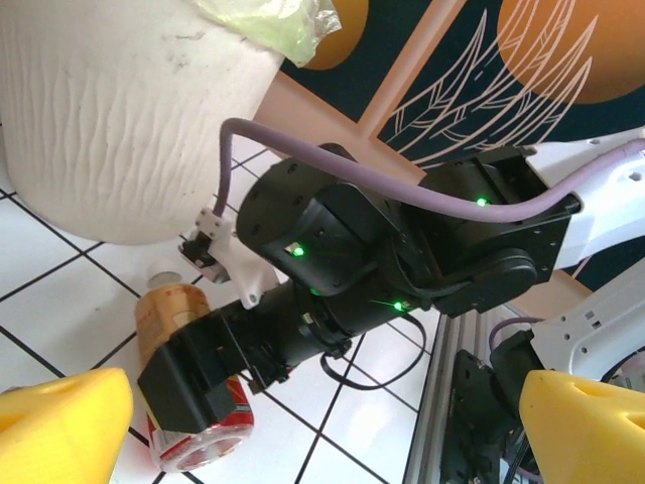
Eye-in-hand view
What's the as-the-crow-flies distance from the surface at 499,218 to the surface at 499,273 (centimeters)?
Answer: Approximately 4 centimeters.
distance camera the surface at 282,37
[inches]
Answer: It's roughly 12 inches from the lens.
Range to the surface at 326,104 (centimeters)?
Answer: It's 71 centimeters away.
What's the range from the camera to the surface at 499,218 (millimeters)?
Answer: Roughly 177 millimeters.
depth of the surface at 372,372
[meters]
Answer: The surface at 372,372 sits about 0.48 meters away.
